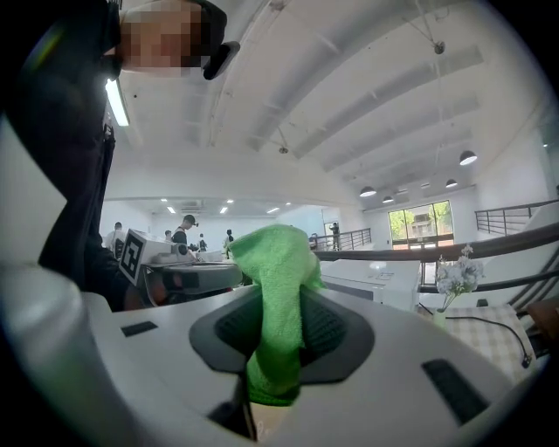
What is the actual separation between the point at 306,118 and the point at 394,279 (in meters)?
3.261

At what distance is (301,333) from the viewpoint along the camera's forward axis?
8.5cm

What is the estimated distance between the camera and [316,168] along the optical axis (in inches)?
164.39

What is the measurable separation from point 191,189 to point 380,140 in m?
4.795

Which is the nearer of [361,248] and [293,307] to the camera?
[293,307]

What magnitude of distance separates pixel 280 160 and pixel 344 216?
10.892 feet

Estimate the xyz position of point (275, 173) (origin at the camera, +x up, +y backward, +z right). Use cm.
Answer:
(128.4, -338.3, -15.7)

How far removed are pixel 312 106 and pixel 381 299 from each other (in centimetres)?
317.1

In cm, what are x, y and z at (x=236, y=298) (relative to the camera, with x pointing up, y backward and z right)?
(-5.0, -7.6, -2.9)

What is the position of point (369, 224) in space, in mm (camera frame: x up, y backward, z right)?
(-160, -5595, 4209)

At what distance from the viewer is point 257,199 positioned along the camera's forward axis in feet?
10.205

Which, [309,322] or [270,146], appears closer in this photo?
[309,322]

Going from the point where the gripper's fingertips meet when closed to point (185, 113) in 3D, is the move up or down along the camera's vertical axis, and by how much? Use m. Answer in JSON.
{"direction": "up", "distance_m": 1.976}

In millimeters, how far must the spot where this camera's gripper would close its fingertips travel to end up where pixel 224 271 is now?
67

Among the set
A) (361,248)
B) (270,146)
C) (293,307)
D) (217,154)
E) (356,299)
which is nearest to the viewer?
(356,299)

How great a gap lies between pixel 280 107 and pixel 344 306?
2.990 meters

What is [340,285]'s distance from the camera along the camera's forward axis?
1.430ft

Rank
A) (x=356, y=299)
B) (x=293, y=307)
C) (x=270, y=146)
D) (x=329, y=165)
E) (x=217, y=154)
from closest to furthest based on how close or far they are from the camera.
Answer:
1. (x=356, y=299)
2. (x=293, y=307)
3. (x=217, y=154)
4. (x=270, y=146)
5. (x=329, y=165)

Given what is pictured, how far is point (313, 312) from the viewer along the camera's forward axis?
78 mm

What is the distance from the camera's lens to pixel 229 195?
273.6 centimetres

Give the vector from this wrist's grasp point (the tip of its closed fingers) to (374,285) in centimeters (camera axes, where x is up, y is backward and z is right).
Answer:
(-14.3, -22.2, 28.8)

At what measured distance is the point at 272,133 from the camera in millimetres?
2555

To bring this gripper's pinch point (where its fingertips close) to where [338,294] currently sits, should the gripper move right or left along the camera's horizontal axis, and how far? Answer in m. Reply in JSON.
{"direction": "right", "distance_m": 0.045}

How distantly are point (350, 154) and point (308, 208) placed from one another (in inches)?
99.33

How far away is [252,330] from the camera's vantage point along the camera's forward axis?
0.079m

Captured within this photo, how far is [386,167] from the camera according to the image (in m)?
3.593
